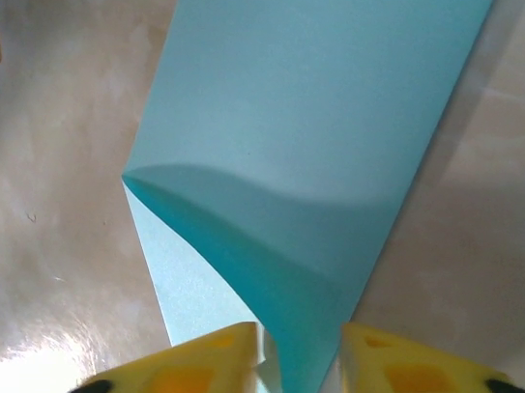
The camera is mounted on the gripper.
Question: What 3D move, in the hand's own frame, puts the fingertips on the paper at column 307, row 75?
Answer: 2 mm to the right / 56 mm up / 47 mm forward.

